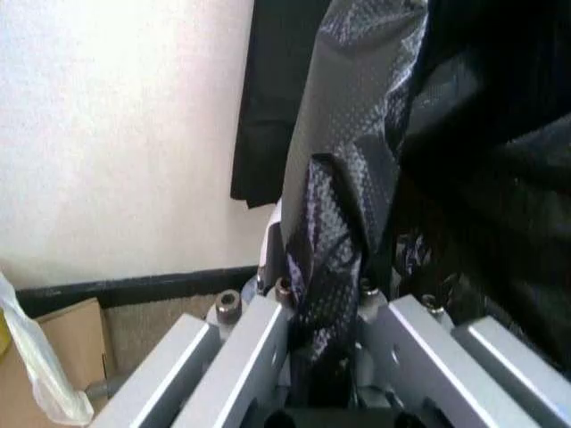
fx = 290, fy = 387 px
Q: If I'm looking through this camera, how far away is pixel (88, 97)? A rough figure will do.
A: 11 inches.
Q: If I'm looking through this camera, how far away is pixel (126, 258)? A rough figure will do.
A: 17 inches.
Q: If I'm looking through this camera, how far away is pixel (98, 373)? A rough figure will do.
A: 15 inches.
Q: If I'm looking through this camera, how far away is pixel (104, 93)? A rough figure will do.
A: 11 inches.
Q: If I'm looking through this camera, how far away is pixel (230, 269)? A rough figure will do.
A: 20 inches.
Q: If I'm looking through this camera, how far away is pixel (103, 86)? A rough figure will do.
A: 11 inches.
